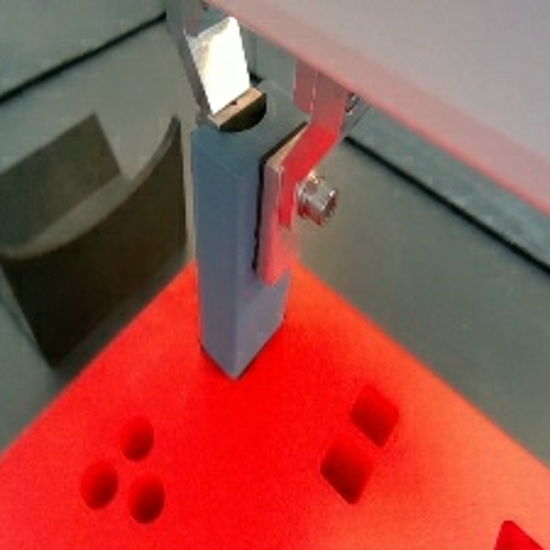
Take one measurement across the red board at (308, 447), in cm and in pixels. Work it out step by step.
Physical size ≈ 22.1 cm
Opposite edges: (13, 447), (517, 447)
Size in pixels = 517 - 13 = 504 px
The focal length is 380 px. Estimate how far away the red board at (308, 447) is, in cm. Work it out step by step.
Distance = focal length · physical size / size in pixels = 380 · 22.1 / 504 = 16.7 cm
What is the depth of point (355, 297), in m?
0.270
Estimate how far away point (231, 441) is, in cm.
16.7
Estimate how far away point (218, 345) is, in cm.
17.7
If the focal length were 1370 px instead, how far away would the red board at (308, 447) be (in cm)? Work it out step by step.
Distance = focal length · physical size / size in pixels = 1370 · 22.1 / 504 = 60.1 cm
